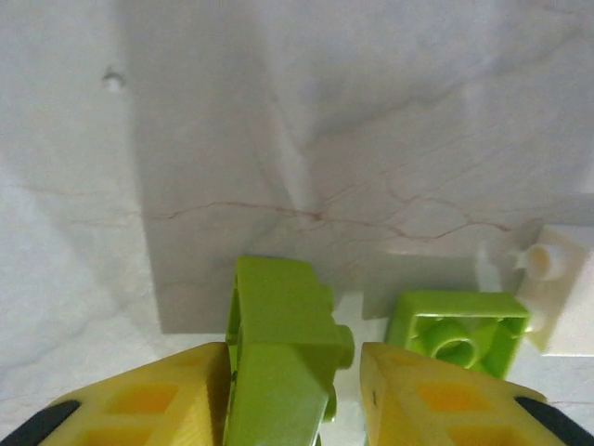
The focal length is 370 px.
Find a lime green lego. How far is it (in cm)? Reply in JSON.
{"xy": [471, 330], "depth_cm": 9.7}
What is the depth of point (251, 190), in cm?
8.8
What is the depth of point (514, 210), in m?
0.095
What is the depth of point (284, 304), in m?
0.080
